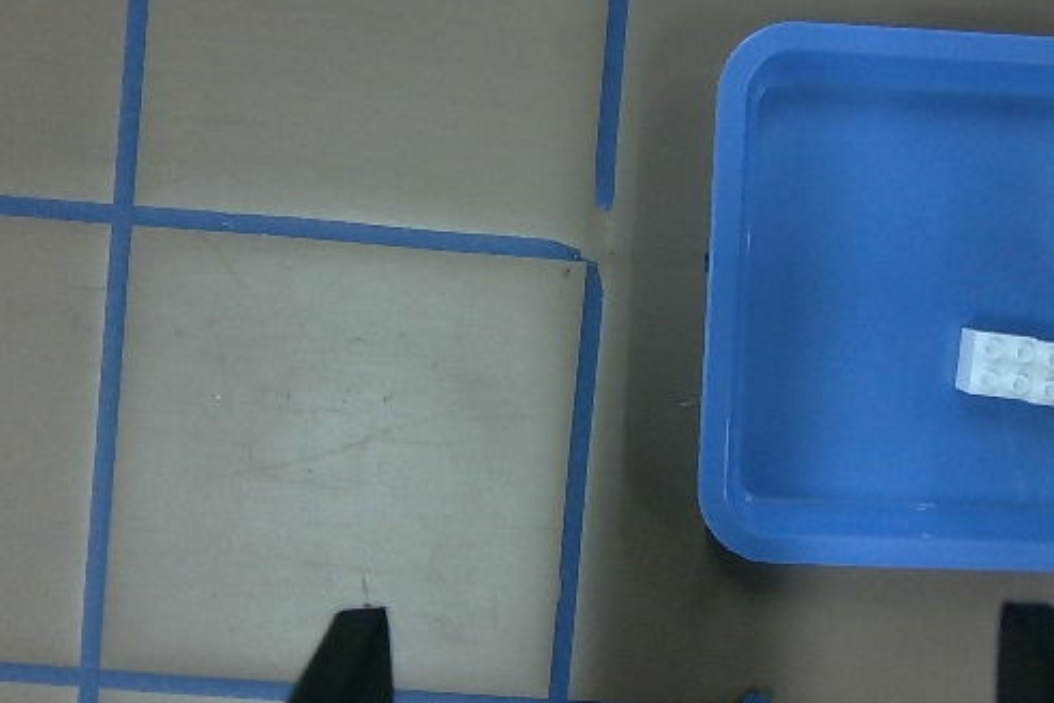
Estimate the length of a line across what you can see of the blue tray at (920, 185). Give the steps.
True span ≈ 26.5 cm
Edges: (985, 565), (1013, 37)
Apparent span = √((1013 − 985)² + (565 − 37)²) = 529 px
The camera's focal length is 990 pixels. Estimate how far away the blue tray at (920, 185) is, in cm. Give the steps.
Depth = focal length × true span ÷ apparent span = 990 × 26.5 ÷ 529 = 49.6 cm
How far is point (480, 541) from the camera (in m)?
0.515
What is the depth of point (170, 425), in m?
0.506
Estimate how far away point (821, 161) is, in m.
0.515
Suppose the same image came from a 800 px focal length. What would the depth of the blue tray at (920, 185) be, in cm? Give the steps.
Depth = focal length × true span ÷ apparent span = 800 × 26.5 ÷ 529 = 40.1 cm
